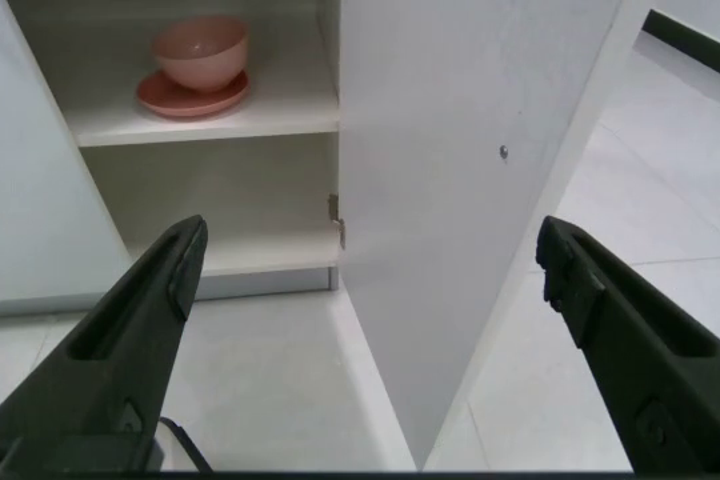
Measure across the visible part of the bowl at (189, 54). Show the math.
Physical span ≈ 14.2 cm
Edge pixels: (154, 54), (247, 54)
Apparent span = 247 - 154 = 93 px
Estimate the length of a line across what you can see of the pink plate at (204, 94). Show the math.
Physical span ≈ 16.6 cm
Edge pixels: (137, 93), (244, 95)
Apparent span = √((244 - 137)² + (95 - 93)²) = 107 px
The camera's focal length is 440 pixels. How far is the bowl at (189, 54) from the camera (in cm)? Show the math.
Depth = focal length × physical span / apparent span = 440 × 14.2 / 93 = 67.2 cm
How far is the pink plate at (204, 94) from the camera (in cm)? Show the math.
Depth = focal length × physical span / apparent span = 440 × 16.6 / 107 = 68.3 cm
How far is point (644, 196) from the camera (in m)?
1.16
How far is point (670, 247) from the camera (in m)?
1.04
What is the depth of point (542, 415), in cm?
74.5
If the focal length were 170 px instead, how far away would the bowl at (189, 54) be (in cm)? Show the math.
Depth = focal length × physical span / apparent span = 170 × 14.2 / 93 = 26.0 cm
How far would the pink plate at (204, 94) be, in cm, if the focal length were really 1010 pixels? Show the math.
Depth = focal length × physical span / apparent span = 1010 × 16.6 / 107 = 156.7 cm
